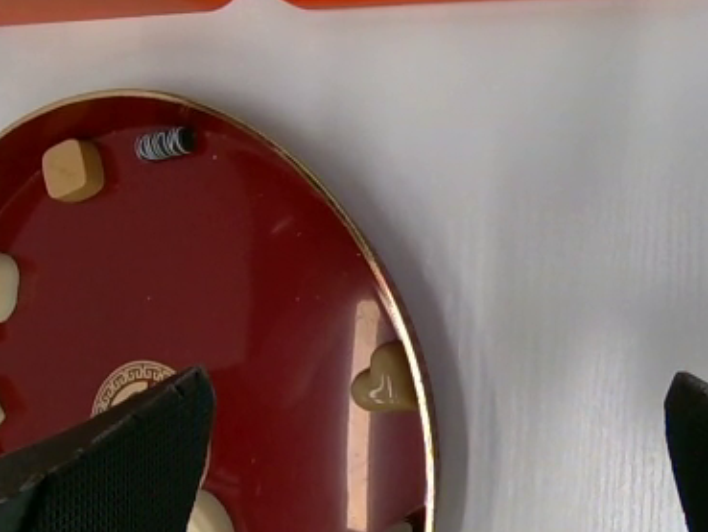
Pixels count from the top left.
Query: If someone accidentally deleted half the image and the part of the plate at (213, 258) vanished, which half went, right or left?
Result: left
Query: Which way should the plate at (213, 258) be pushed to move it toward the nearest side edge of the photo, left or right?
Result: left
